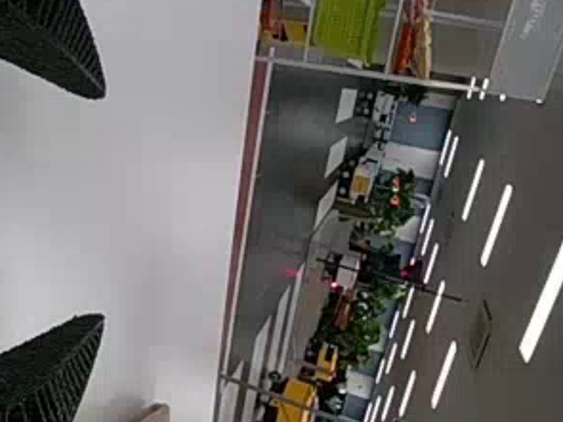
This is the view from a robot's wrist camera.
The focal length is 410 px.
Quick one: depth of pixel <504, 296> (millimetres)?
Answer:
Somewhere near 5046 mm.
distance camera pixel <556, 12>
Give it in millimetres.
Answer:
I'd estimate 1361 mm.
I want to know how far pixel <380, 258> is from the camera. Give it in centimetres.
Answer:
I'd say 884.6 cm.
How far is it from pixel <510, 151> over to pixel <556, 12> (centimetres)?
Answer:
554.4 cm or so.
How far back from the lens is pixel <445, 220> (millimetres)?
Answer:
Approximately 8989 mm.
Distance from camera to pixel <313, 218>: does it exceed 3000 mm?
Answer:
Yes
